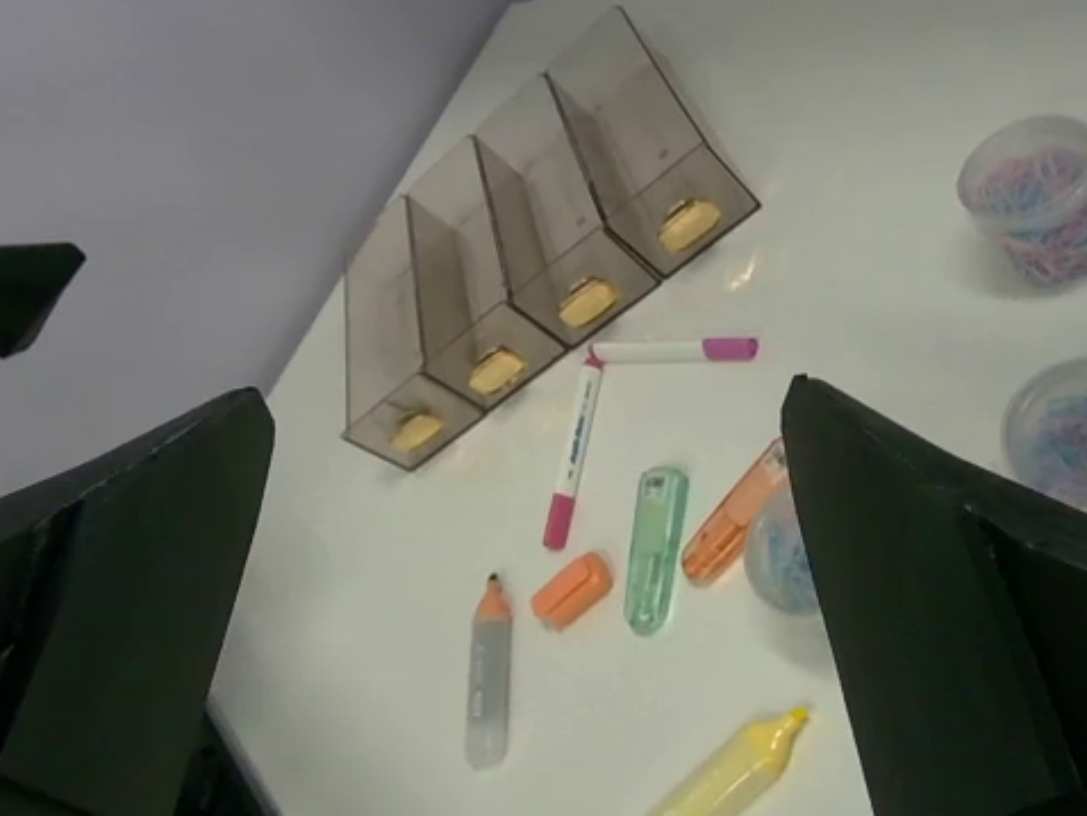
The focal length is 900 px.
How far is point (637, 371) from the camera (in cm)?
54.7
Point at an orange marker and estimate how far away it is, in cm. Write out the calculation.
Pixel: (490, 676)
Edge pixels: (486, 767), (492, 576)
Span in the image = √((492 - 486)² + (767 - 576)²) = 191 px
Real span ≈ 10.0 cm
Depth = focal length · real span / span in the image = 900 · 10.0 / 191 = 47.1 cm
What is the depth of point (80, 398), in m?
0.80
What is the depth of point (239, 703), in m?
0.64
